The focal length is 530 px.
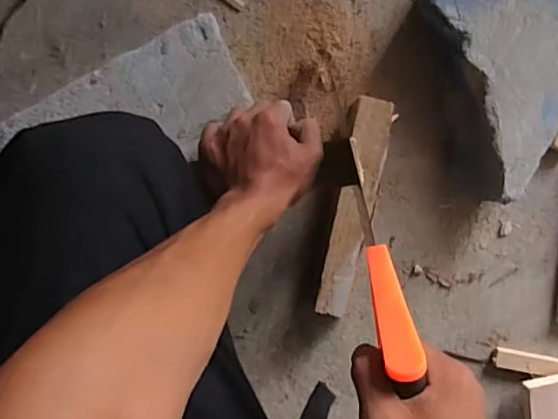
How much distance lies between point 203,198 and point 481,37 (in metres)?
0.329

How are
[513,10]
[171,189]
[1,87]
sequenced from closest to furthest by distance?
[171,189] < [513,10] < [1,87]

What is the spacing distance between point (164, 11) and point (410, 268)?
406 millimetres

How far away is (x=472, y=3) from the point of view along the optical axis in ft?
1.714

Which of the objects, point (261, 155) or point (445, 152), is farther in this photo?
point (445, 152)

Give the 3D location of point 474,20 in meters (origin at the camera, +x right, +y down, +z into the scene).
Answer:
(0.207, -0.199, 0.523)

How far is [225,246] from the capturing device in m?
0.352

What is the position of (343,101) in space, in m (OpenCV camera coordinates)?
(0.076, -0.126, 0.601)

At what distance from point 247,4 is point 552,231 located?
1.491ft

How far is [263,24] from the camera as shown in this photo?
0.595 metres

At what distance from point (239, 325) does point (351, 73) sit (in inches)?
12.48

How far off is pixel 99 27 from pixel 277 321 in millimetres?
383

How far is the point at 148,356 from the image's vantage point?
25.3 cm

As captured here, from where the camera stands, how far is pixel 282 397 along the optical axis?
62.9 centimetres

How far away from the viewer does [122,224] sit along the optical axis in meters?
0.367

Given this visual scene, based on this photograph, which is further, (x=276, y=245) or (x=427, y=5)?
(x=276, y=245)

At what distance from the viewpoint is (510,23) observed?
0.525 meters

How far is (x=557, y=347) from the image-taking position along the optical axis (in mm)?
629

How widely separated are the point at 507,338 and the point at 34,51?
2.068 ft

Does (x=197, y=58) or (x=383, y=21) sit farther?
(x=383, y=21)

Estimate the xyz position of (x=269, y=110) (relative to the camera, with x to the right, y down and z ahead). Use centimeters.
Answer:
(-0.7, -8.8, 46.6)

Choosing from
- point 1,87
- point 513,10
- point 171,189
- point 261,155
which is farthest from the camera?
point 1,87

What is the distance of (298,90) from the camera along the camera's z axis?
59.9 centimetres
